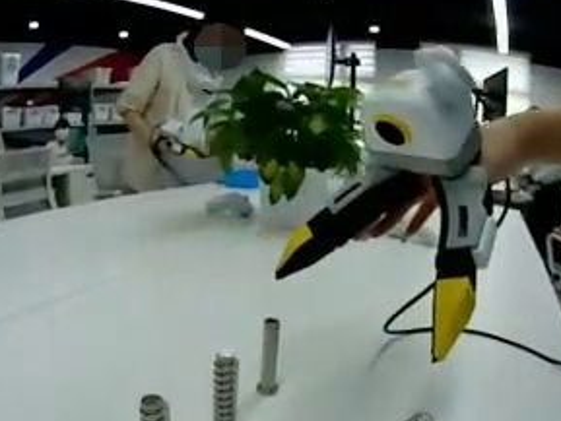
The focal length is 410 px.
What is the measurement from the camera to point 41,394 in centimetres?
24.9

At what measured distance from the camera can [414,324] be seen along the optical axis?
411 millimetres

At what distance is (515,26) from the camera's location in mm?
4058

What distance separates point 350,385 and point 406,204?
0.152 m

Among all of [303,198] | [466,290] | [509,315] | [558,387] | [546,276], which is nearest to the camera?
[466,290]

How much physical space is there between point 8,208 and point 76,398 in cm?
286.9

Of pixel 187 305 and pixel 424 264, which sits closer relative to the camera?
pixel 187 305

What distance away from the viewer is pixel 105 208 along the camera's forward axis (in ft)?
3.420

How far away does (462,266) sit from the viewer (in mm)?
232

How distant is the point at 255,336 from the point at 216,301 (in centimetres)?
9.4

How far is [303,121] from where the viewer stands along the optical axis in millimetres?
758

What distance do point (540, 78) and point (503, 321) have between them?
5472mm

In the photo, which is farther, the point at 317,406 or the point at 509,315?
the point at 509,315

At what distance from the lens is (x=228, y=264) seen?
1.916 feet

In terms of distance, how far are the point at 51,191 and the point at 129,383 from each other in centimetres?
299.1

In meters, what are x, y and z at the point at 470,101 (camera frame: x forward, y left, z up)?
(0.244, -0.123, 0.077)

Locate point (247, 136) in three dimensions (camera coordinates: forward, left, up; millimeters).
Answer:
(769, 61, 141)

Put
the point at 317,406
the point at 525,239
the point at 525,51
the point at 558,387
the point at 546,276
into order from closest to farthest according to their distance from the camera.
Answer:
the point at 317,406 → the point at 558,387 → the point at 546,276 → the point at 525,239 → the point at 525,51

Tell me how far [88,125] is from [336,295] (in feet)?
13.999

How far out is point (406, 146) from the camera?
268 mm

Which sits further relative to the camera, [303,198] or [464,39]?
[464,39]

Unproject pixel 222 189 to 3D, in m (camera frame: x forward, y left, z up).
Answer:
(1.462, 0.207, 0.079)

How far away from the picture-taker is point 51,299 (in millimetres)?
426
